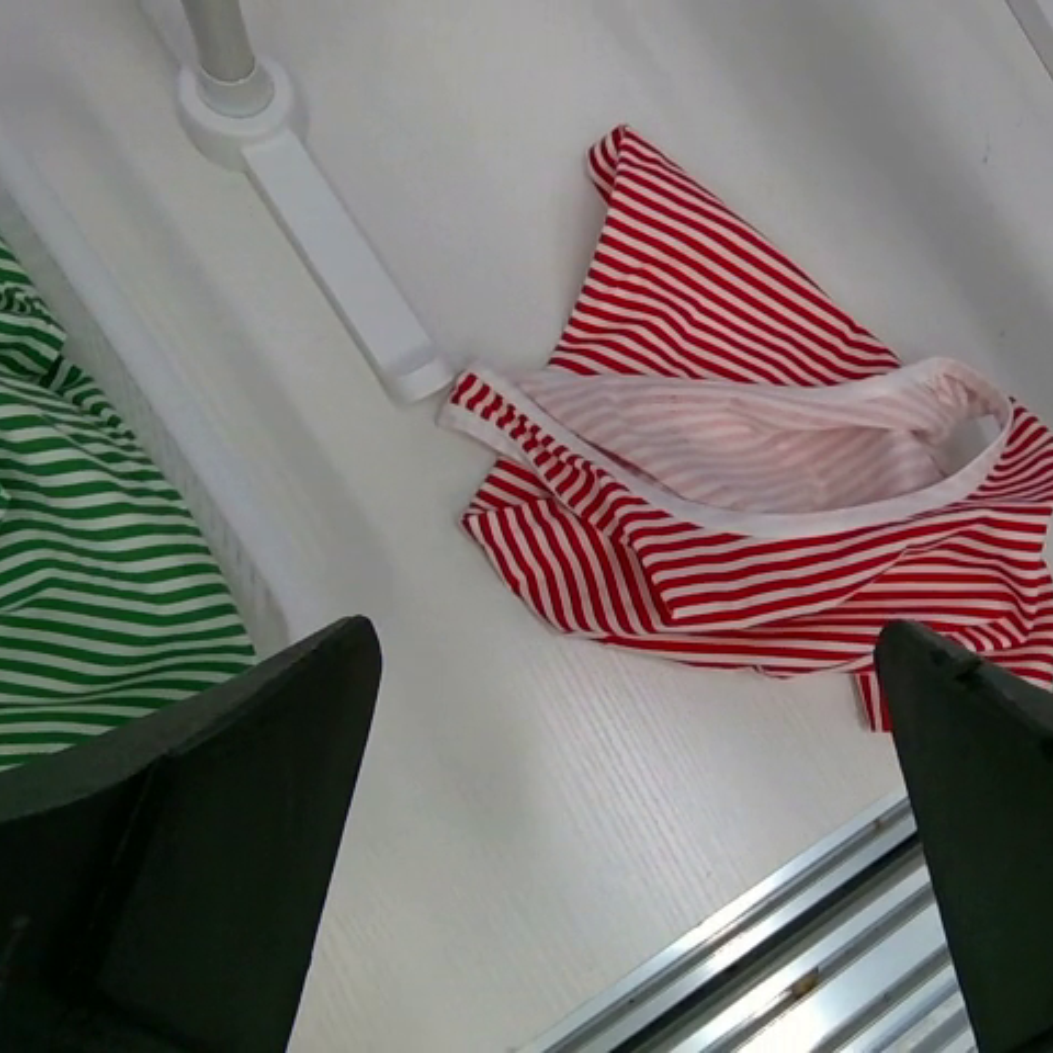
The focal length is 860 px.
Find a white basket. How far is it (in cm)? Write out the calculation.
Pixel: (108, 341)
Edge pixels: (86, 369), (146, 329)
Span in pixels = √((146 - 86)² + (369 - 329)²) = 72 px
True span ≈ 3.4 cm
Distance = focal length · true span / span in pixels = 860 · 3.4 / 72 = 40.6 cm
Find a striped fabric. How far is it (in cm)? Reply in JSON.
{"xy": [727, 488], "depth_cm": 42.4}
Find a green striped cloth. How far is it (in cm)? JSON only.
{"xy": [88, 615], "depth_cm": 34.9}
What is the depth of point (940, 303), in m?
0.519
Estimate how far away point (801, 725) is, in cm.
44.7
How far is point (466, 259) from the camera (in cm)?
46.3
